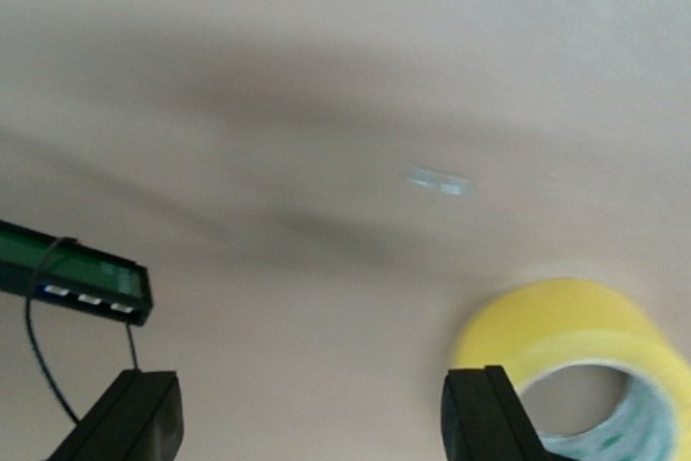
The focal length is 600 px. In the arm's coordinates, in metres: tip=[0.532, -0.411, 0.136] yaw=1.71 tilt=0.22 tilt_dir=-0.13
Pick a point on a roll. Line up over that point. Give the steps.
Roll: pixel (591, 331)
Going straight down, the gripper lands at: (345, 219)
Gap right in the picture: about 0.112 m
Gap up in the picture: about -0.039 m
Picture right, in the arm's axes = (cos(yaw), sin(yaw)) = (cos(1.71), sin(1.71)) = (-0.139, 0.990)
Picture up, in the arm's axes = (-sin(yaw), cos(yaw)) = (-0.990, -0.139)
Move = gap right * picture right + gap up * picture up = 0.112 * (-0.139, 0.990) + (-0.039) * (-0.990, -0.139) = (0.023, 0.116) m
Target = tip + move = (0.532, -0.411) + (0.023, 0.116) = (0.555, -0.295) m
Distance to move = sqrt(0.023^2 + 0.116^2) = 0.118 m
Lined up already (within 0.02 m)? 0.118 >= 0.02, so no
